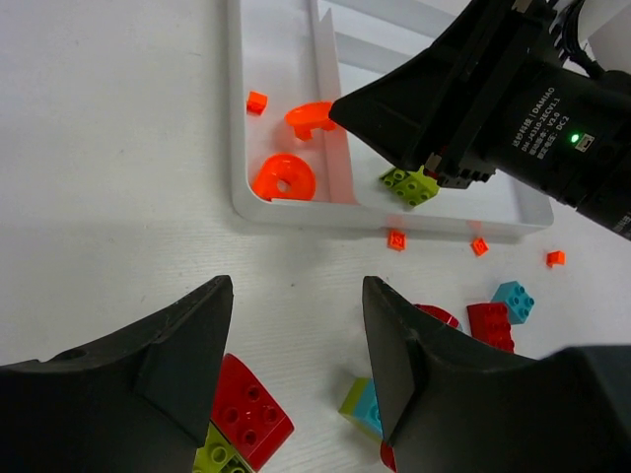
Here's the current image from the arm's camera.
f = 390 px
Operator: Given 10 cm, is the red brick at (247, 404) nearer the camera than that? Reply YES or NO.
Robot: NO
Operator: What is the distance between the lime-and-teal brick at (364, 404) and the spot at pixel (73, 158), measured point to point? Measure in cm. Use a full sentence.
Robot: The lime-and-teal brick at (364, 404) and the spot at pixel (73, 158) are 26.7 cm apart.
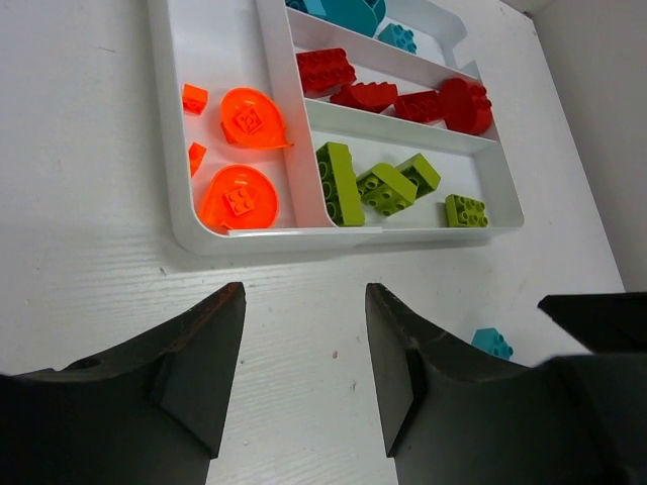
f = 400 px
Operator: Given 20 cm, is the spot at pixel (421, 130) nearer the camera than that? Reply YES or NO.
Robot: NO
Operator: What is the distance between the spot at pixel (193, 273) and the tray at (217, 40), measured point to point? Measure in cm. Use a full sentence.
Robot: The spot at pixel (193, 273) and the tray at (217, 40) are 18.1 cm apart.
